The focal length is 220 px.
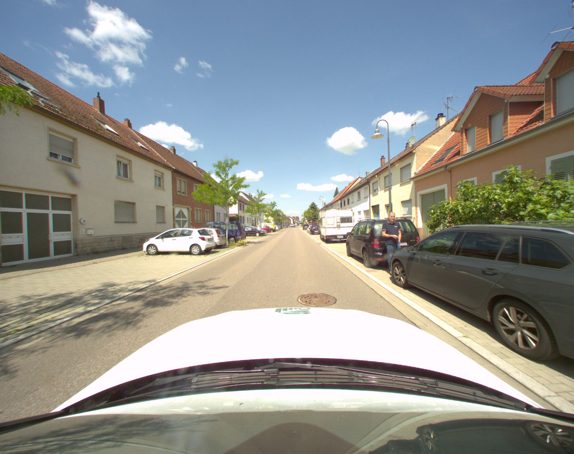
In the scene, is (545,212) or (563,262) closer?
(563,262)

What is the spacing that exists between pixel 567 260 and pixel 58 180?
1723cm

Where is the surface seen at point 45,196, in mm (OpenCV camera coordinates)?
(-11856, -1472, 10928)

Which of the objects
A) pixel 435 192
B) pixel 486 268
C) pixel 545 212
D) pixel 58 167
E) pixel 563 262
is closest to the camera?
pixel 563 262

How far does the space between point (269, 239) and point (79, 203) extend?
15736mm

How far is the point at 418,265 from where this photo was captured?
4.31 meters

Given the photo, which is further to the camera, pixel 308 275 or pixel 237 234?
pixel 237 234

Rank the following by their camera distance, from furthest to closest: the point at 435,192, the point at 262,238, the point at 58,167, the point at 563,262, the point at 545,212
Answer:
1. the point at 262,238
2. the point at 435,192
3. the point at 58,167
4. the point at 545,212
5. the point at 563,262

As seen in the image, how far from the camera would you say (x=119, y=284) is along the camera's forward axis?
6.31 m

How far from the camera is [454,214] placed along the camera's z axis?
731cm

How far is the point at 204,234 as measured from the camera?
13371 millimetres

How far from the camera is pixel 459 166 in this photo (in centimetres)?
1192

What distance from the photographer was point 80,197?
40.5ft

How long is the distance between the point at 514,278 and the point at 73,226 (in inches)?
681

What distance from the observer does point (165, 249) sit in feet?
40.3

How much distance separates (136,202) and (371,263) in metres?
17.4

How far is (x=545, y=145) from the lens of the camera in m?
7.69

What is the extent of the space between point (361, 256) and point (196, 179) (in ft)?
79.1

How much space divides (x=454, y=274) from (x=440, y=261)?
1.08 feet

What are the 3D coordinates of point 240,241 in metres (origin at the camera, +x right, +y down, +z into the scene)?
(-3.70, 1.15, 17.62)

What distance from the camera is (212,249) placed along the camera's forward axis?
13599mm

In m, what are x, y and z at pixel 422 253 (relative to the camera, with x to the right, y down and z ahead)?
(2.65, 0.52, 4.24)

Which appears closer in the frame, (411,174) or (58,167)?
(58,167)
